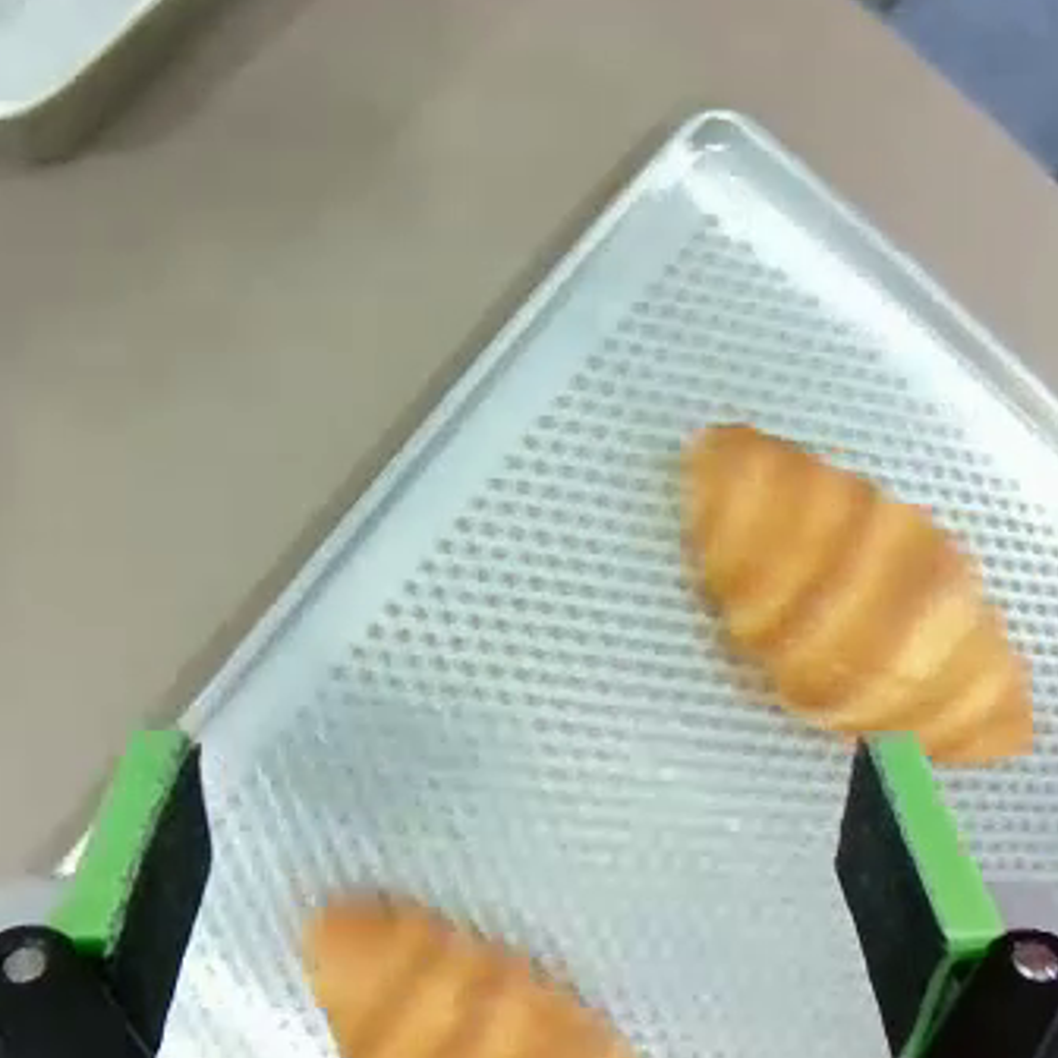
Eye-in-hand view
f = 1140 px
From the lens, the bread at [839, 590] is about 12 in away.
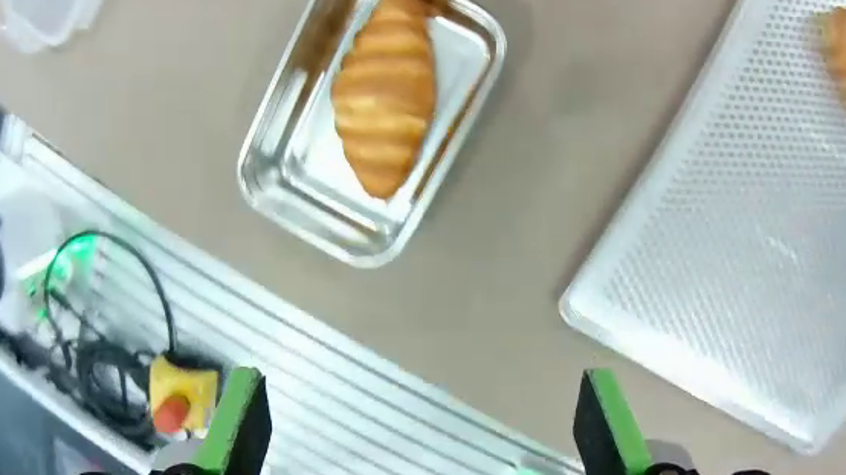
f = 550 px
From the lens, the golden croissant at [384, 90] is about 14 in away.
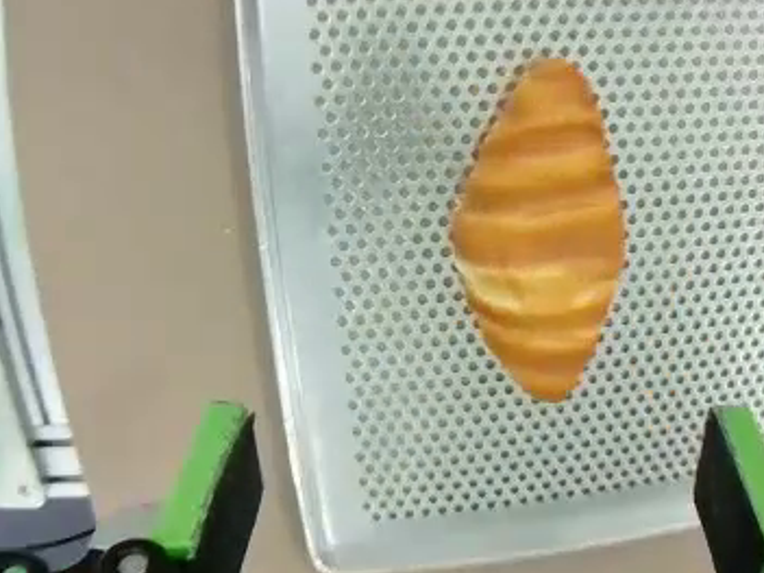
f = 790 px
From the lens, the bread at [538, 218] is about 12 in away.
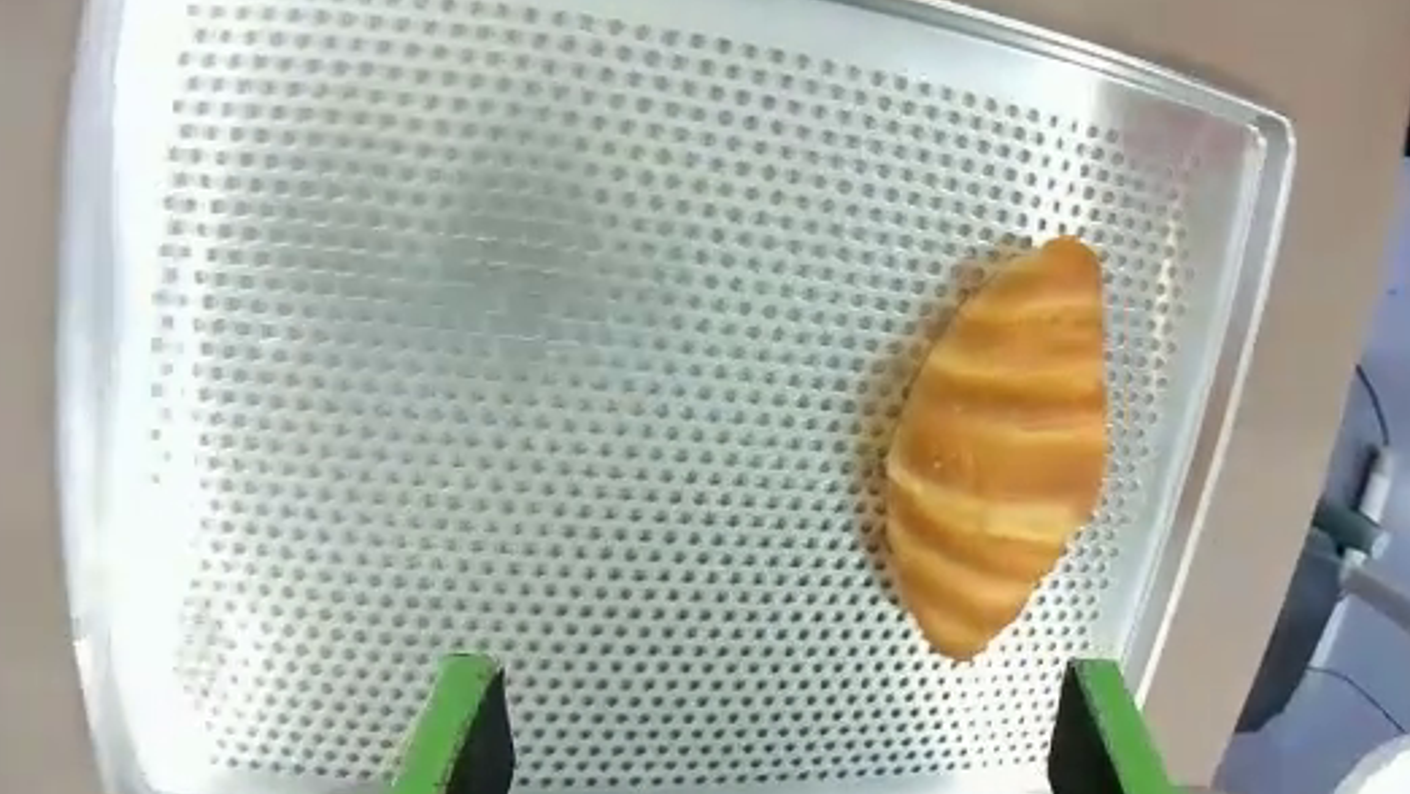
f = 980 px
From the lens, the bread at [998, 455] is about 11 in away.
